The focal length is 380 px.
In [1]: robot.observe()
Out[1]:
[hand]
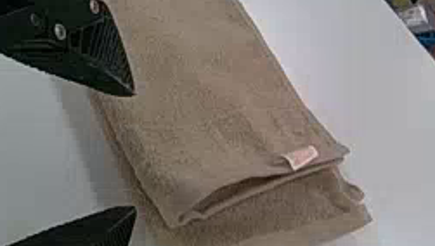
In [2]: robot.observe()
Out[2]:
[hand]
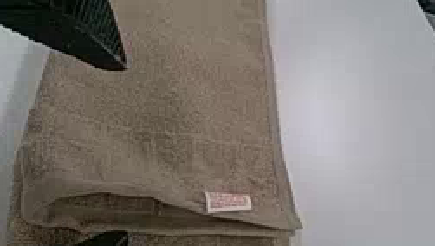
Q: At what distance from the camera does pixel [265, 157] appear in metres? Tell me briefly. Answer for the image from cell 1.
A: Close to 0.288 m.
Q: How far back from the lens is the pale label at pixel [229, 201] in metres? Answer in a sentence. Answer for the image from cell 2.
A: I'd estimate 0.248 m.
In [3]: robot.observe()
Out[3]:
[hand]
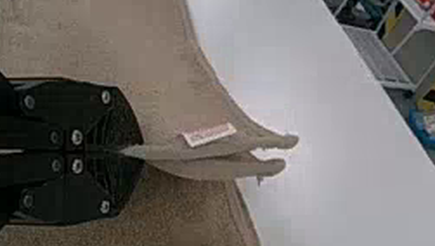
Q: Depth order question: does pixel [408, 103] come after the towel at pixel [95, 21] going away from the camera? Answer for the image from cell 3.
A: Yes
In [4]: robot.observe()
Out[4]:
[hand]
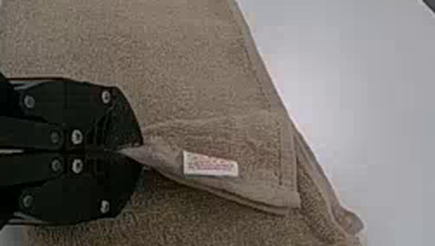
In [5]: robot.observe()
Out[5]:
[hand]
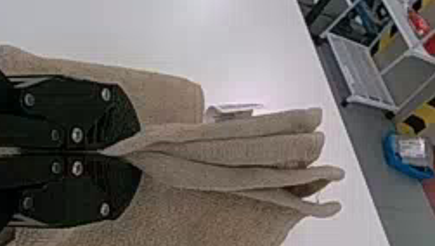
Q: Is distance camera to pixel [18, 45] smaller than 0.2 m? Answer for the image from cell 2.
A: No
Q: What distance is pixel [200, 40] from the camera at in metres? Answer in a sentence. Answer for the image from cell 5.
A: It's roughly 0.504 m from the lens.
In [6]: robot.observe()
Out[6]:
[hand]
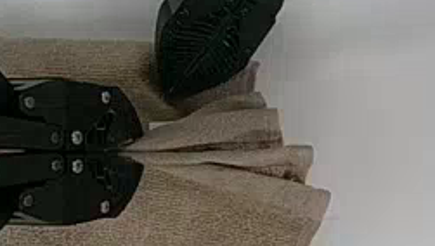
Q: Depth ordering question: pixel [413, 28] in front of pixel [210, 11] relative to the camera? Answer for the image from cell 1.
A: No
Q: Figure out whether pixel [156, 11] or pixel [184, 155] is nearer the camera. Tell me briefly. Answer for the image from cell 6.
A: Pixel [184, 155], it seems.
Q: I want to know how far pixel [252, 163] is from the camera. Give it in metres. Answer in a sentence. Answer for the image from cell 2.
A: The camera is 0.275 m from pixel [252, 163].
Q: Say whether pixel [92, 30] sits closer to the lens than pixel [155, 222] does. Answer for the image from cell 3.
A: No
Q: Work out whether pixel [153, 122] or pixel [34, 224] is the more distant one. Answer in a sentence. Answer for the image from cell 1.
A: My answer is pixel [153, 122].
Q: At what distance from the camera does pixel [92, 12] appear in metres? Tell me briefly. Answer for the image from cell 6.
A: Roughly 0.265 m.
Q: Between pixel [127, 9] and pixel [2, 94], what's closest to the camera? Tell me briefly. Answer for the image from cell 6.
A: Pixel [2, 94].
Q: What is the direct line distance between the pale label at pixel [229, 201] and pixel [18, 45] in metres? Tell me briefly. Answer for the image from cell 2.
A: About 0.190 m apart.
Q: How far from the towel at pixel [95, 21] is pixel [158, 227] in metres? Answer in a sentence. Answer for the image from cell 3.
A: My estimate is 0.220 m.
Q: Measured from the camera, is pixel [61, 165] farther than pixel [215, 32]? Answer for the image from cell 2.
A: No
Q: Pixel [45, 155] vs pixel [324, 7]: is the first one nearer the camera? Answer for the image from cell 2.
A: Yes
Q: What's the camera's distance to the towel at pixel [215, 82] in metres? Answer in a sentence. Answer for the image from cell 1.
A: It's about 0.340 m away.
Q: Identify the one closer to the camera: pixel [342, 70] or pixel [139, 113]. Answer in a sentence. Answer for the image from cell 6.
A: Pixel [139, 113] is closer.
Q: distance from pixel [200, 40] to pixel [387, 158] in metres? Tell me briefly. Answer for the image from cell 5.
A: Estimated: 1.836 m.
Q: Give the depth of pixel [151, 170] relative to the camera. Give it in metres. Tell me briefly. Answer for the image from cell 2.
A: Somewhere near 0.245 m.
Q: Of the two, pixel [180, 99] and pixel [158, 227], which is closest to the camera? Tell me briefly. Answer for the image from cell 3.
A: Pixel [158, 227].
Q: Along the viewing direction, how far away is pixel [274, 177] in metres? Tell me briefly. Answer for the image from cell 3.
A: Roughly 0.329 m from the viewpoint.
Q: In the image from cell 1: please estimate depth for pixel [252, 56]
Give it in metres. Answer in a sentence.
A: The depth is 0.370 m.
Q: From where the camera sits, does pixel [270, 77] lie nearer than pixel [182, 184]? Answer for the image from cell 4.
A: No
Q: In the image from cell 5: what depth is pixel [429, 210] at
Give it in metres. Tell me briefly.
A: Roughly 1.944 m.
